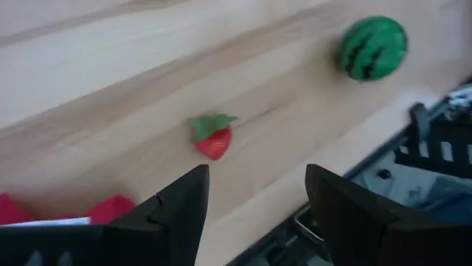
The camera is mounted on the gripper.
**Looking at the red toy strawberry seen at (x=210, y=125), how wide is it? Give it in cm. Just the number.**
2.9

